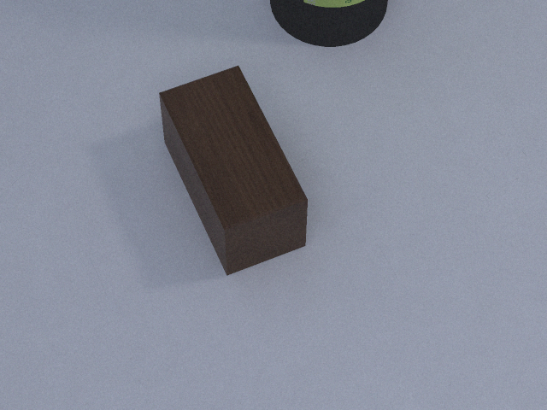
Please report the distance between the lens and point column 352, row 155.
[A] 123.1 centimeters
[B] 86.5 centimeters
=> [B]
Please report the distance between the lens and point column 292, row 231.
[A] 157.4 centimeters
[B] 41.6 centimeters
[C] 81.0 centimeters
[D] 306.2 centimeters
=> [C]
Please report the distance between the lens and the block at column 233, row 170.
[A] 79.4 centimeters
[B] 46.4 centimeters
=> [A]
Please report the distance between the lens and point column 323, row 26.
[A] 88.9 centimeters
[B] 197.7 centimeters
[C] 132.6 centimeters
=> [A]
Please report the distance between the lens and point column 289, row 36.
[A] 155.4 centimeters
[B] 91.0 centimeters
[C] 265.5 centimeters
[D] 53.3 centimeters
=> [B]
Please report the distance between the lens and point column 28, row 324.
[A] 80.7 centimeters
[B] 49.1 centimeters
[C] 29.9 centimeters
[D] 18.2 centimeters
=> [A]
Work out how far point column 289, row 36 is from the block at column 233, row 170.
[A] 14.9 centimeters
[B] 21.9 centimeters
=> [A]
